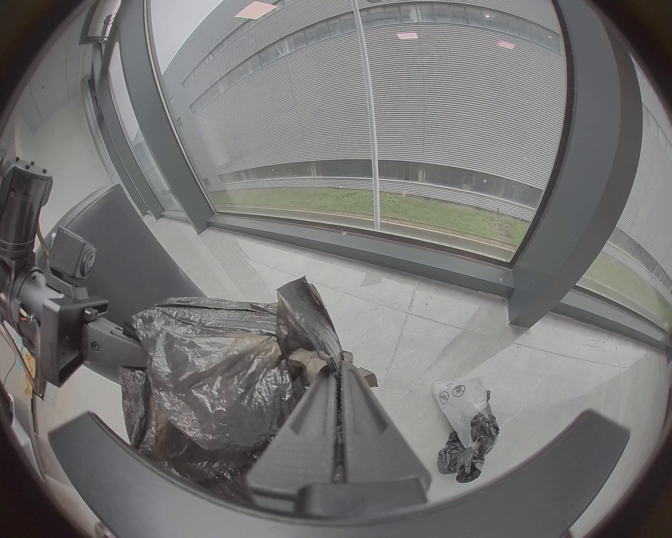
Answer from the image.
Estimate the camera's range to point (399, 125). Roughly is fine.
0.32 metres
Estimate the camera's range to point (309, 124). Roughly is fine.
0.40 metres
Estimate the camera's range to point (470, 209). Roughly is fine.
0.37 metres
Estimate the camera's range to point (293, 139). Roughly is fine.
0.45 metres
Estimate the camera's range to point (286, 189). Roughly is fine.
0.61 metres
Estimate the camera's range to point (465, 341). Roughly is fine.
0.34 metres
